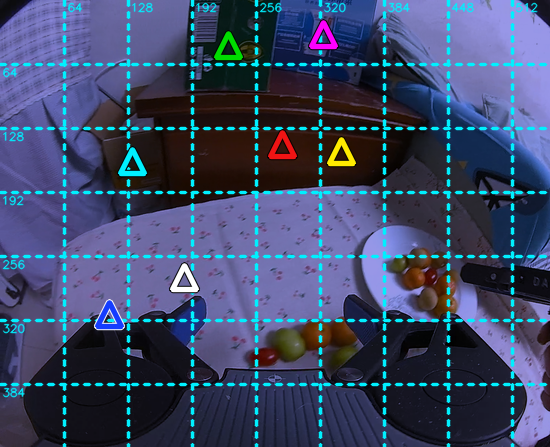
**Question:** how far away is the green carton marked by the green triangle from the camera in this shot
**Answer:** 25.1 centimeters

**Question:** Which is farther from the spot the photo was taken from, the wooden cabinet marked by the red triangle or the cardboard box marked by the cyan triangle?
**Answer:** the cardboard box

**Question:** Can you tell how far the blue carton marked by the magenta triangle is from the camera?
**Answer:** 43.3 centimeters

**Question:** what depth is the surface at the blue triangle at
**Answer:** 23.5 centimeters

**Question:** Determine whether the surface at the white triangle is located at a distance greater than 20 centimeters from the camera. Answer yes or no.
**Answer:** yes

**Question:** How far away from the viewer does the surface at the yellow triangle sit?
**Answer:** 41.7 centimeters

